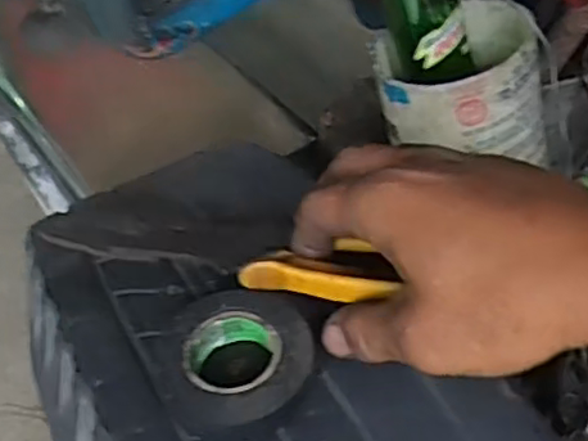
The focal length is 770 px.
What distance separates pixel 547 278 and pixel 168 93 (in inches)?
82.80

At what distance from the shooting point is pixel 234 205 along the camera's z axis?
1.355 ft

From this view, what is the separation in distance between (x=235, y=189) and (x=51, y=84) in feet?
6.400

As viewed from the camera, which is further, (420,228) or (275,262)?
(275,262)

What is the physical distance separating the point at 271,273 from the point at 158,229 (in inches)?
3.09

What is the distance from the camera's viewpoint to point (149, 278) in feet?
1.220

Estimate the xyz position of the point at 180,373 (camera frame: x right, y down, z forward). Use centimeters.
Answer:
(-4.4, 6.0, 30.4)

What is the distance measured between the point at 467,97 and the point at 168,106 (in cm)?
197.6

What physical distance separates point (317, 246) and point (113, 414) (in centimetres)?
10.8

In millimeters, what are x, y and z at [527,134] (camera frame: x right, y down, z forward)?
(117, -43, 382)

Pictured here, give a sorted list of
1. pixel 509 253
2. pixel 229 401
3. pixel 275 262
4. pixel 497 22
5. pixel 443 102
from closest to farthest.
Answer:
pixel 509 253 < pixel 229 401 < pixel 275 262 < pixel 443 102 < pixel 497 22

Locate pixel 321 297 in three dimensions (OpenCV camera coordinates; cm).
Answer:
(1.1, 3.2, 31.9)

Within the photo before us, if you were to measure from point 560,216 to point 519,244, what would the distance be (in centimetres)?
1.6

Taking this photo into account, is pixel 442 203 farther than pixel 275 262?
No

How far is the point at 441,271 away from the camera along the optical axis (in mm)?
248

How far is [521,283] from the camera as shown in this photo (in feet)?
0.760

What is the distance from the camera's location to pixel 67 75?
222.1cm

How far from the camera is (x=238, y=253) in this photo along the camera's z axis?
0.365 metres

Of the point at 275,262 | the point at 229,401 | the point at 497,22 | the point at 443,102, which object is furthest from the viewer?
the point at 497,22

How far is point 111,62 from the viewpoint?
223.0 centimetres

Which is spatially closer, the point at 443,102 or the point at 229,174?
the point at 443,102

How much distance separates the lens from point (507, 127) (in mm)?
374

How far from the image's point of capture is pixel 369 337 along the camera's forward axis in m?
0.283
